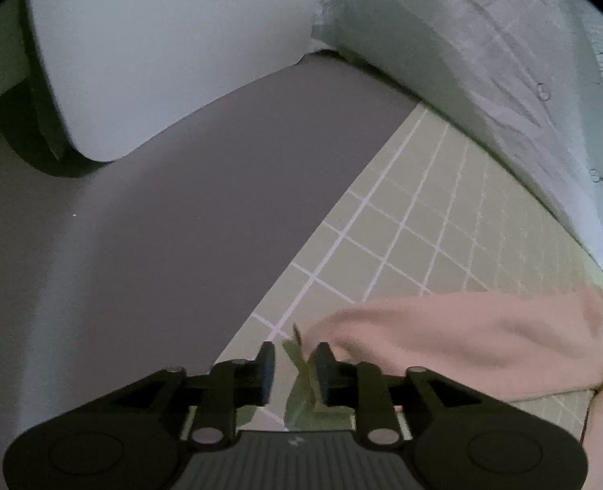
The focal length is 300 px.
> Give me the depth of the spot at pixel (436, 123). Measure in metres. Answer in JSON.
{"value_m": 0.393}
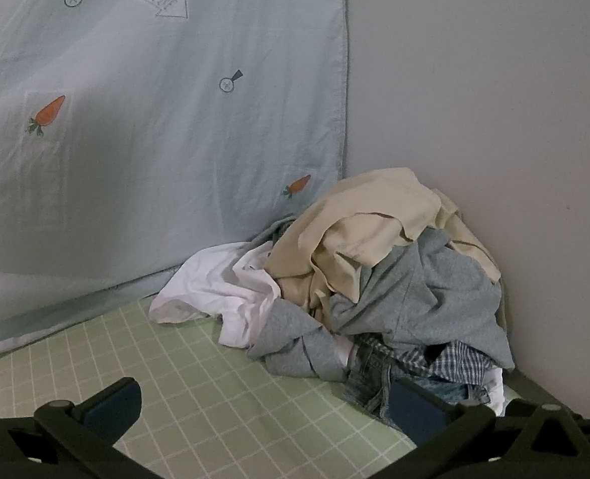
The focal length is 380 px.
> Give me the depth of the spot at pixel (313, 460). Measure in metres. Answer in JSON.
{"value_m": 0.377}
